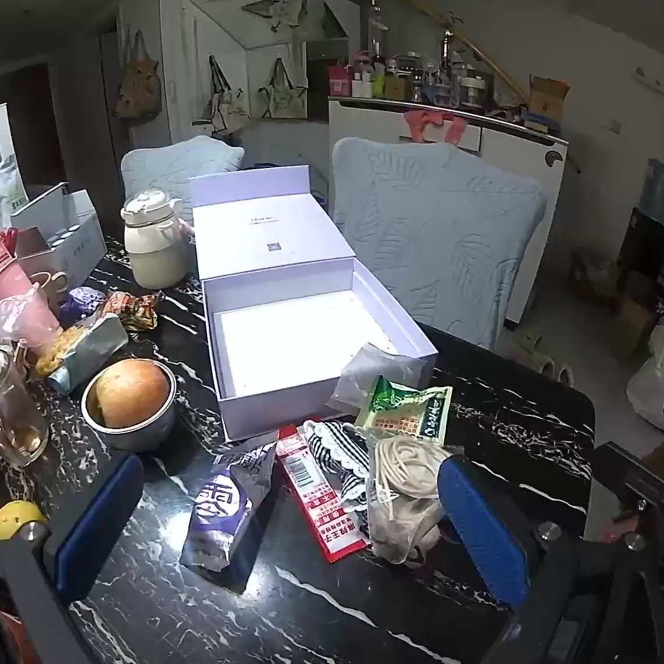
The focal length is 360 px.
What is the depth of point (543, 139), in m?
1.002
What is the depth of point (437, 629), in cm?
19.0
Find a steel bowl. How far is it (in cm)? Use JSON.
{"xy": [131, 422], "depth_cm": 29.1}
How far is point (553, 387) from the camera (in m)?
0.366
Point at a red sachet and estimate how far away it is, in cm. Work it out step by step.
Position in the image: (318, 498)
Edges: (298, 500), (330, 485)
Size in the image = √((330 − 298)² + (500 − 485)²) = 35 px
Actual size ≈ 3.0 cm
Distance = focal length × actual size / size in the image = 360 × 3.0 / 35 = 30.9 cm
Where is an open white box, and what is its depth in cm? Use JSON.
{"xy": [305, 341], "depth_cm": 44.6}
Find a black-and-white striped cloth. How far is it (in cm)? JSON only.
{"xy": [343, 452], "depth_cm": 26.2}
